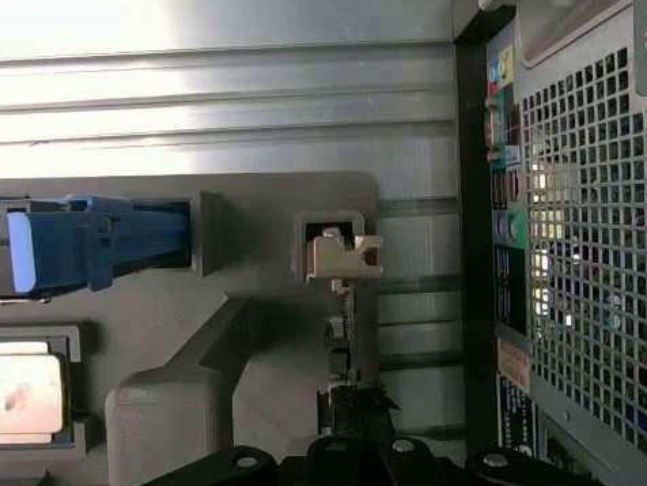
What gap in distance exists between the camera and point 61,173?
0.272 metres

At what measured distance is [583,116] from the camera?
0.168 meters

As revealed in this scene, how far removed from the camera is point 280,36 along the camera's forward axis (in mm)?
267

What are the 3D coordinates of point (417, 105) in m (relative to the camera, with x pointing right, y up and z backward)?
(0.048, 0.070, -0.269)

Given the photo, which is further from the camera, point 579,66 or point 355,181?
point 355,181

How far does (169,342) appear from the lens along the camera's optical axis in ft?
0.889

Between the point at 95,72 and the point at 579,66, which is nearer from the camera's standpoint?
the point at 579,66

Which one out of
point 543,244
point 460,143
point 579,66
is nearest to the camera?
point 579,66

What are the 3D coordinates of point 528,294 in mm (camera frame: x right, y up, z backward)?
(84, -21, -218)

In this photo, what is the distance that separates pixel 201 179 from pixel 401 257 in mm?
108

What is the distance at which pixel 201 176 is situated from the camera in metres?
0.267

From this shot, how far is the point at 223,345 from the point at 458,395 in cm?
14.8

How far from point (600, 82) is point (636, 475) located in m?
0.113

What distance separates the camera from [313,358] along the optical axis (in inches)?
10.72

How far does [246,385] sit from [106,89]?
165mm

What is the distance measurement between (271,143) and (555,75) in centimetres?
13.9

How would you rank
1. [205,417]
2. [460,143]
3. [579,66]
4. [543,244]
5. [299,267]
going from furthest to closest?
[460,143], [299,267], [543,244], [579,66], [205,417]

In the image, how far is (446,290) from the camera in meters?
0.276

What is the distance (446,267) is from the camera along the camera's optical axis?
0.275m

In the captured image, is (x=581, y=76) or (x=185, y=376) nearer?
(x=185, y=376)

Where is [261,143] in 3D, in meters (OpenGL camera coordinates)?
(-0.031, 0.050, -0.271)

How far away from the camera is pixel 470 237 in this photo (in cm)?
25.6

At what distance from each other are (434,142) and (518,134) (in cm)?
5.9
